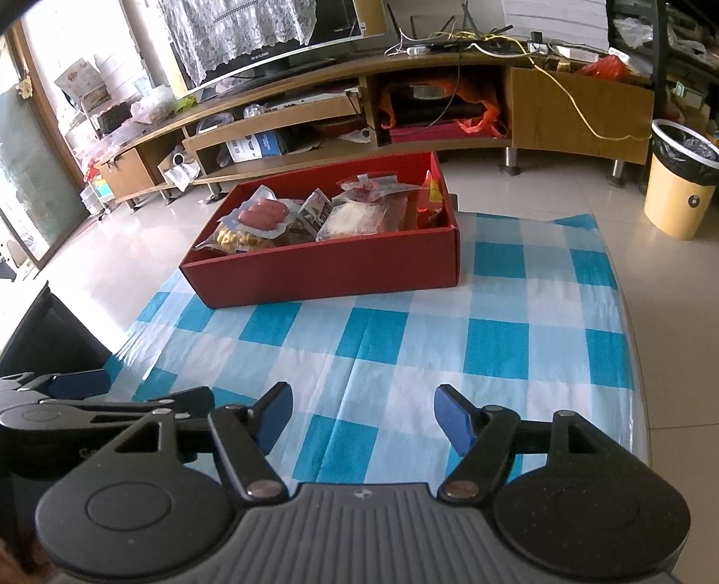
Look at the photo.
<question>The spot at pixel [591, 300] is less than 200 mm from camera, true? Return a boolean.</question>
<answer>False</answer>
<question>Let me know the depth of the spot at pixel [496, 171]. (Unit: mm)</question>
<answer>937</answer>
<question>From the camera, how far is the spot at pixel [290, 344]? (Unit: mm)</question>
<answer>312</answer>
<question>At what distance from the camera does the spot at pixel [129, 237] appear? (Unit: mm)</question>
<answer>1328</answer>
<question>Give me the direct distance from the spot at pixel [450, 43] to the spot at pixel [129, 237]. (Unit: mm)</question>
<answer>1576</answer>
